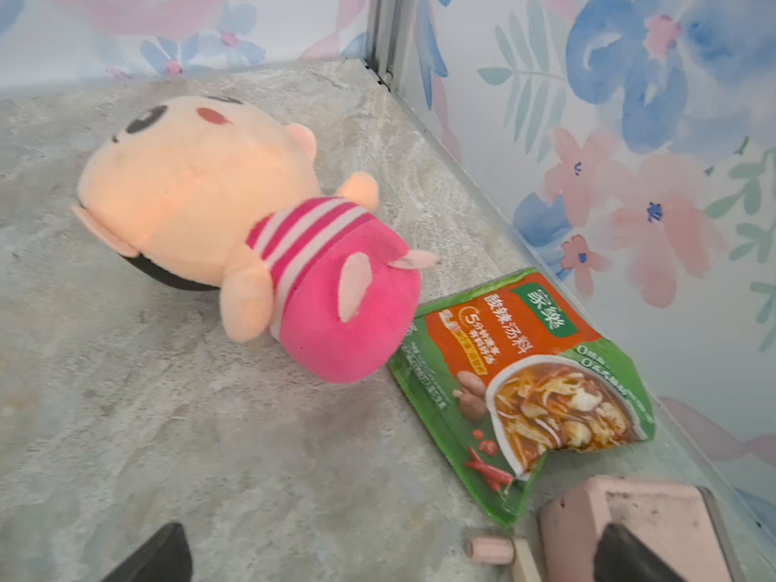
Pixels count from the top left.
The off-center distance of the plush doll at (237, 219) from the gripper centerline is 81mm to the left.
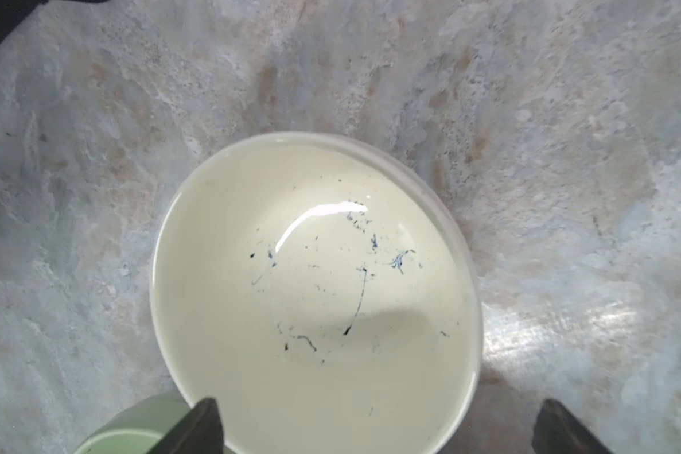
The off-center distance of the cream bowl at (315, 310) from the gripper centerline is 33mm to the left.
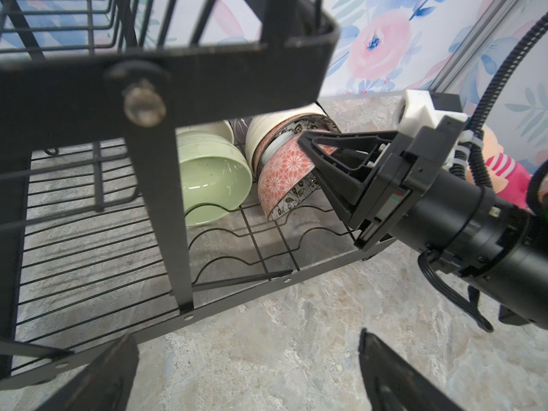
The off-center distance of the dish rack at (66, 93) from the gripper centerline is 35mm to the left.
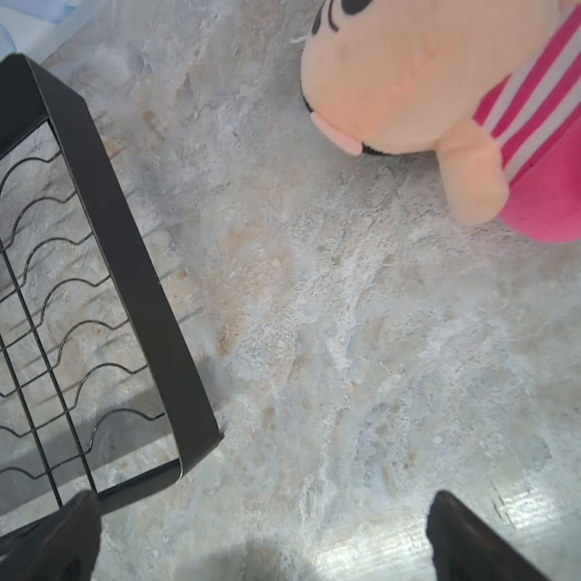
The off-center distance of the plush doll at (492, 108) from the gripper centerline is 102mm to the right.
